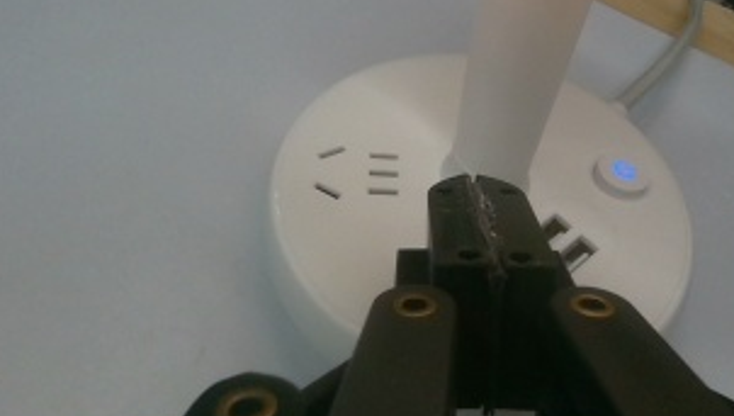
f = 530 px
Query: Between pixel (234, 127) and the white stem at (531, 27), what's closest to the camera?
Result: white stem at (531, 27)
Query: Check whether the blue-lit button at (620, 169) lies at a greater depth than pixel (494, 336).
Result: Yep.
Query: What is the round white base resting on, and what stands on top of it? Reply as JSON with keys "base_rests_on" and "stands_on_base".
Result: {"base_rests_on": "pale blue-grey surface", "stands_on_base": "white column"}
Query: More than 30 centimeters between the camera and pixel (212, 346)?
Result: Nope.
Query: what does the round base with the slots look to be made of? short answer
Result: White plastic
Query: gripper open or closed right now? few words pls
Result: Closed, jaws together
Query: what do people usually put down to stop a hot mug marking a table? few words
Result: A coaster
